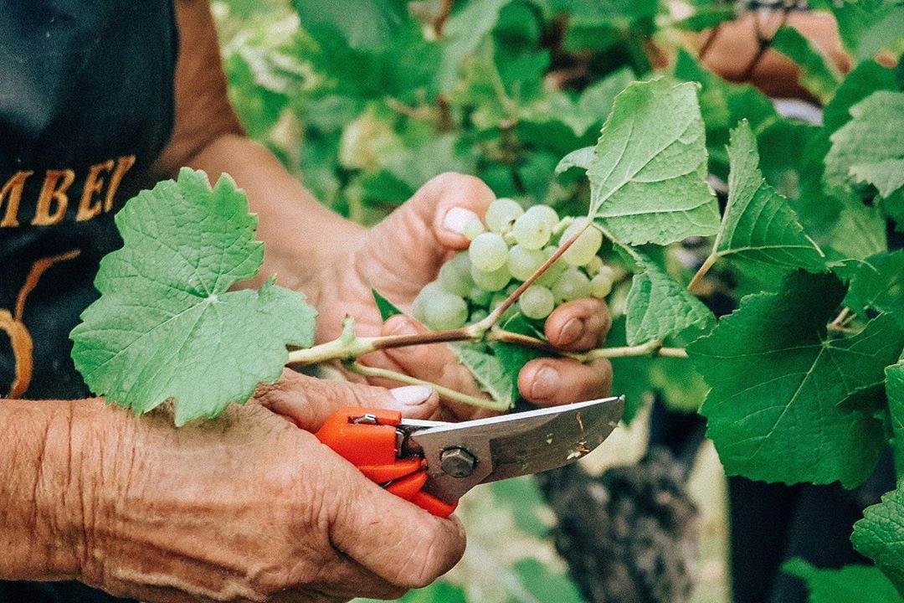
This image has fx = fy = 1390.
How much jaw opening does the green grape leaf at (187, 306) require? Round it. ~4 inches.
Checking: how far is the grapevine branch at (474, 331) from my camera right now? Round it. ~22 inches.
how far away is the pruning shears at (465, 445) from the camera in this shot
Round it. ~22 inches.
